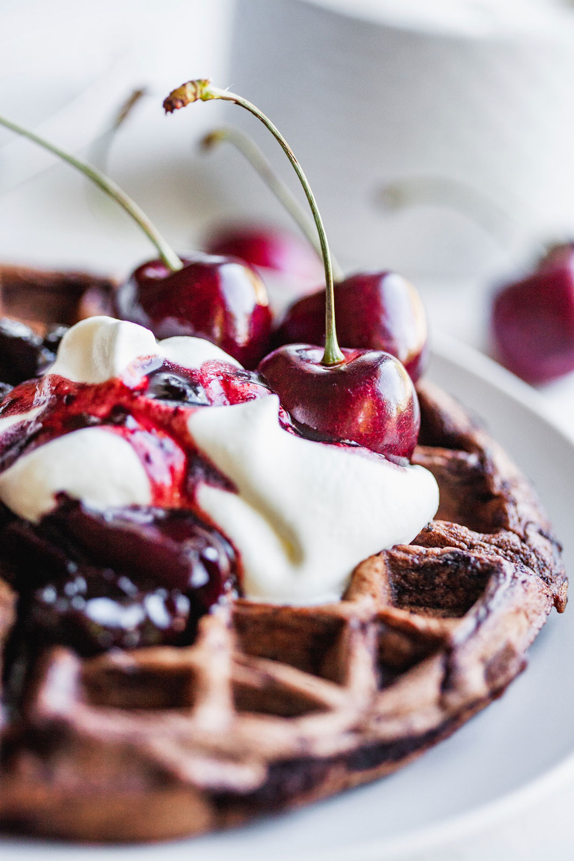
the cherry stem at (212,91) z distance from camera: 17 cm.
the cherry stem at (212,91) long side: 4 cm.
